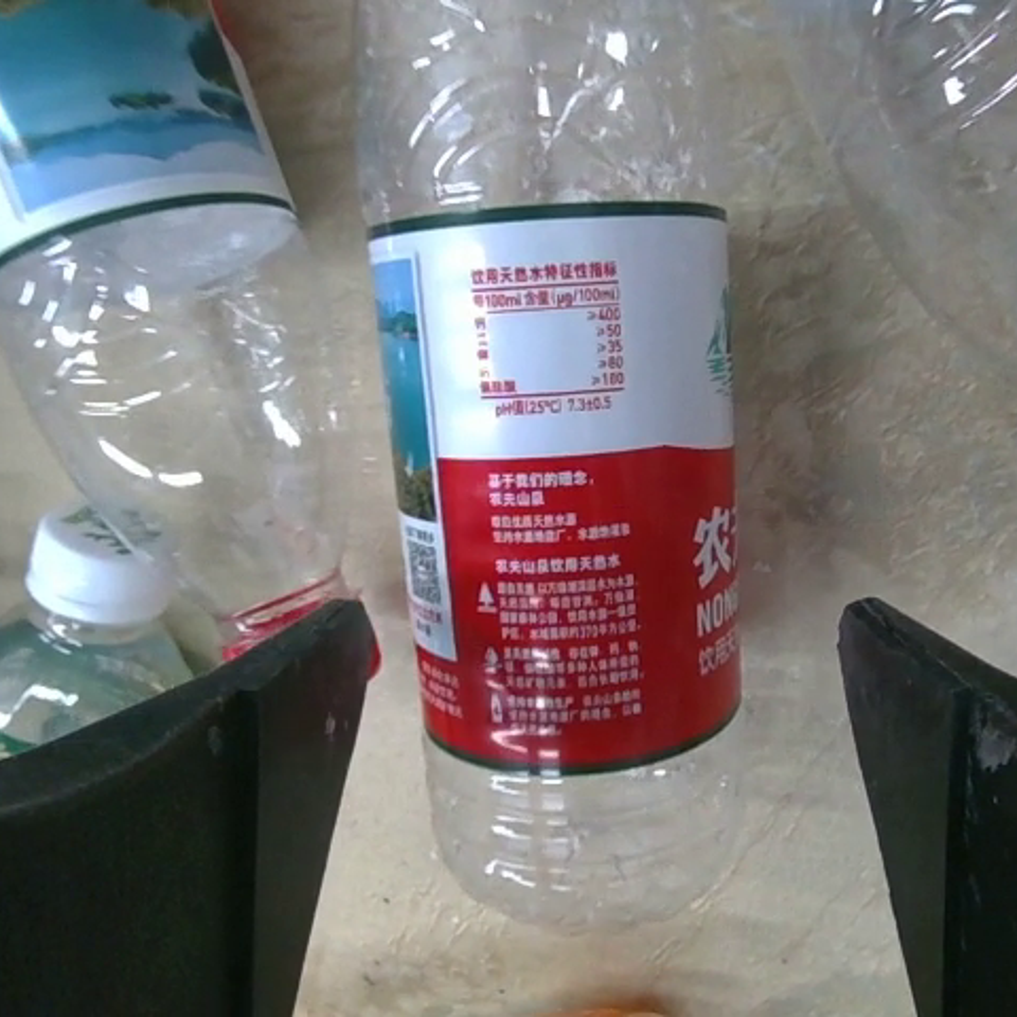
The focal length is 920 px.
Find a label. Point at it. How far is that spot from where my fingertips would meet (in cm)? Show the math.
Where the fingertips would meet: at (603, 618), depth ~ 15.0 cm
Label: at (554, 323), depth ~ 13.6 cm
Ahead = object depth - fingertip depth = 13.6 - 15.0 = -1.4 cm
Right of the fingertips ~ -0.7 cm
Down from the fingertips ~ -4.5 cm
Distance = sqrt(ahead**2 + right**2 + down**2) = sqrt((-1.4)**2 + (-0.7)**2 + (-4.5)**2) = 4.8 cm
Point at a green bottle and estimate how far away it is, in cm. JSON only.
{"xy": [75, 657], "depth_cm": 21.8}
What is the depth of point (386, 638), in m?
0.234
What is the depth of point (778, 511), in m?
0.194
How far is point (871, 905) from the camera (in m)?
0.208
